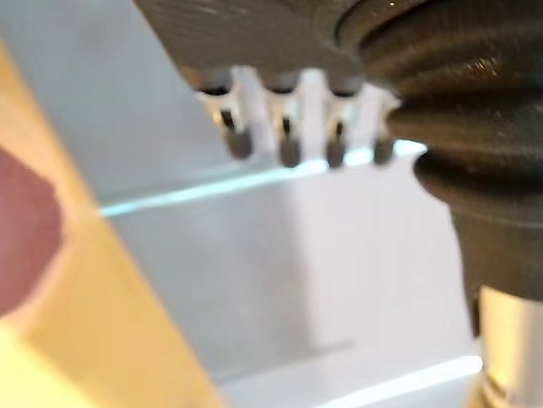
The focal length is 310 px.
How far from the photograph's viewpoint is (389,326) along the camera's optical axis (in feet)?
3.663

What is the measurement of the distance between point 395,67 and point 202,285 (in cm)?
87.9

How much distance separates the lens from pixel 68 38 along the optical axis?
56.5 centimetres

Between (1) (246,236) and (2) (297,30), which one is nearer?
(2) (297,30)

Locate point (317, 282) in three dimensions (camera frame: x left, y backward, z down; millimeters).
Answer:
(-148, -942, 249)

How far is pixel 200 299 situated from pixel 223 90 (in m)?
0.856

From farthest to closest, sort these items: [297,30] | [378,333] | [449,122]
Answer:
[378,333] → [297,30] → [449,122]

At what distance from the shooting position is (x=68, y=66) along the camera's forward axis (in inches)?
23.04

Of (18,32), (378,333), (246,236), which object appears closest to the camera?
(18,32)

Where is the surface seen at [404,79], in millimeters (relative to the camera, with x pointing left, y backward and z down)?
(-31, -71, -29)

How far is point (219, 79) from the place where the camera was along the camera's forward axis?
0.128m

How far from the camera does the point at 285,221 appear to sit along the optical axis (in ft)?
2.650

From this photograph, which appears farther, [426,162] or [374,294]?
[374,294]

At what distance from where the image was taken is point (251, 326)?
1000 millimetres

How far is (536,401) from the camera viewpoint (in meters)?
0.072

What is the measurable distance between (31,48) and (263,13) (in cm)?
65.1

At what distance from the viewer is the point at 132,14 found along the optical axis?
55.9 centimetres

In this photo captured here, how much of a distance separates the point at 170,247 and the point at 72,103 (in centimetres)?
36.5

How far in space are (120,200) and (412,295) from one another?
37.77 inches

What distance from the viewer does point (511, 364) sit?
73 millimetres

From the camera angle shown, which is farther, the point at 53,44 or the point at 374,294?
the point at 374,294

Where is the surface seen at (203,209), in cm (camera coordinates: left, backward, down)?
(16.2, -75.9, 1.4)

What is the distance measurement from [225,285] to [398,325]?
709 mm
